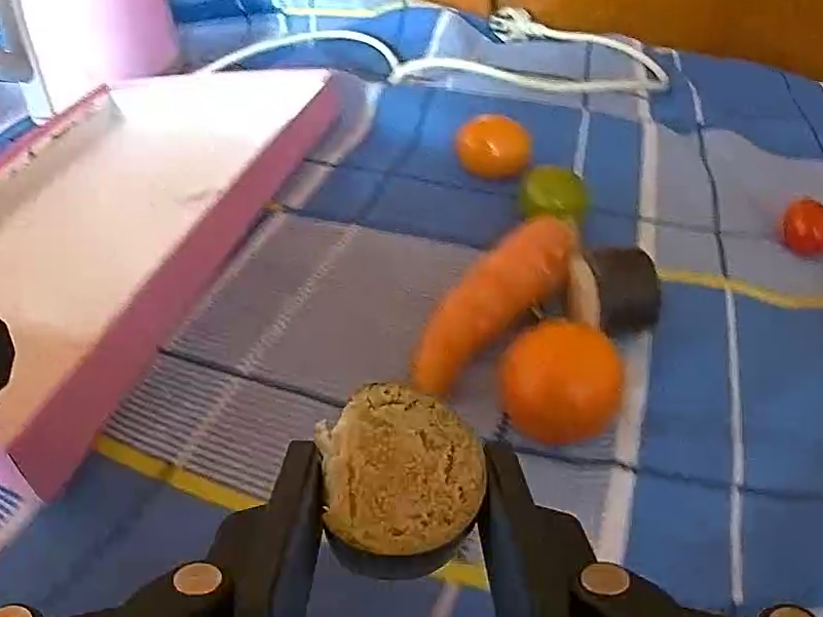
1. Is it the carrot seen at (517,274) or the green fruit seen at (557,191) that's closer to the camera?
the carrot
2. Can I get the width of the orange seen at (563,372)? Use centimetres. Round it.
Probably around 4 centimetres.
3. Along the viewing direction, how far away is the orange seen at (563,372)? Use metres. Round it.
Depth: 0.18 metres.
